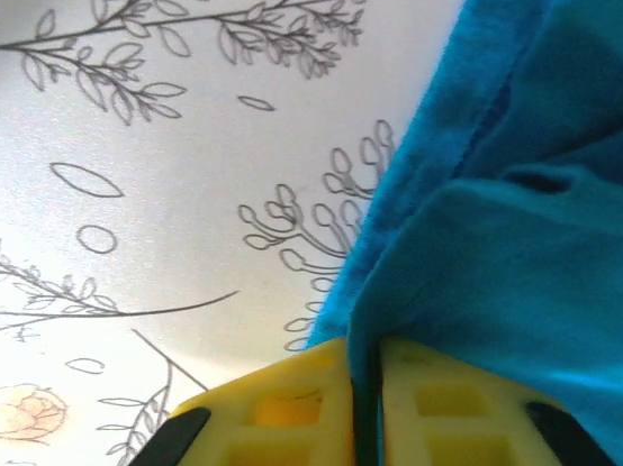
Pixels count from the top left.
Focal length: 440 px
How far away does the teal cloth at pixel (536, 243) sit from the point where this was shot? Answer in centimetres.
8.5
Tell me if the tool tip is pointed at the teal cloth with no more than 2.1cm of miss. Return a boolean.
false
